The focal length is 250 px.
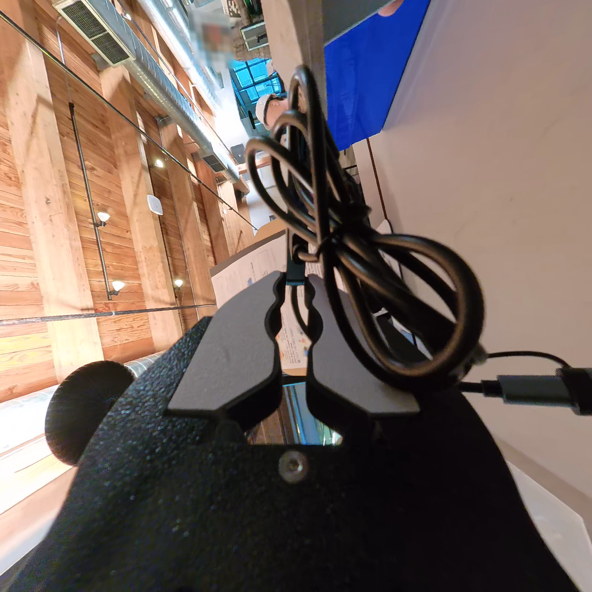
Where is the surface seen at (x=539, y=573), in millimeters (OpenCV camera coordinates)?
(39, 44, 40)

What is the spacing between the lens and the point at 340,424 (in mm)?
72

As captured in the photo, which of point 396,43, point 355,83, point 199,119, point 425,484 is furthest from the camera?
point 199,119

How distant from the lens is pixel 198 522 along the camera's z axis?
42mm

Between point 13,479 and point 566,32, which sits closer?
point 566,32

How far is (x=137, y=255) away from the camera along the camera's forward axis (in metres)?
3.54

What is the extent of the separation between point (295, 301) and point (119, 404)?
0.330 feet

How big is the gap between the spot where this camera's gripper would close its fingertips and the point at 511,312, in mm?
171

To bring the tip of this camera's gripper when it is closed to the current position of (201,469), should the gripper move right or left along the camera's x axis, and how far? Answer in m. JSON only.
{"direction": "left", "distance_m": 0.018}

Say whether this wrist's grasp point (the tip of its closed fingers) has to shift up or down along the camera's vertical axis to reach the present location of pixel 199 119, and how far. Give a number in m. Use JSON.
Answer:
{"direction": "up", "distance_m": 3.336}

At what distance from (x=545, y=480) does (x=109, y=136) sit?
5005 millimetres

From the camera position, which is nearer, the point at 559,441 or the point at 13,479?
the point at 559,441

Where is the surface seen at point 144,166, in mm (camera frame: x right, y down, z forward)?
(-2170, -1844, 3550)

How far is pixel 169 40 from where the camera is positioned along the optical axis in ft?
15.91

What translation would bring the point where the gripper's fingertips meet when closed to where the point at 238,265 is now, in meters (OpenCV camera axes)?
(-0.147, -0.068, 0.490)

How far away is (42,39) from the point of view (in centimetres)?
276.3

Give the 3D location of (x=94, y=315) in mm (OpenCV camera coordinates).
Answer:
(-1758, 171, 2171)

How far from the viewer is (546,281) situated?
5.95 inches

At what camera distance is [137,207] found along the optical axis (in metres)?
3.53

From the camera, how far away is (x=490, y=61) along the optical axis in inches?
6.12

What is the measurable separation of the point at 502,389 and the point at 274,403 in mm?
65

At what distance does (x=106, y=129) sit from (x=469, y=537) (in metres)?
5.01

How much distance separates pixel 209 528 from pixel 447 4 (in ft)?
1.03

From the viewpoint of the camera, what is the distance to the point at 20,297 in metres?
2.14

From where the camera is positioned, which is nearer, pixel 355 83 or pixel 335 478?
pixel 335 478

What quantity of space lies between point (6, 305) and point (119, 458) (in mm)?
3065

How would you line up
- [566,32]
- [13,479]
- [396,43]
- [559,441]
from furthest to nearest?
1. [13,479]
2. [396,43]
3. [559,441]
4. [566,32]
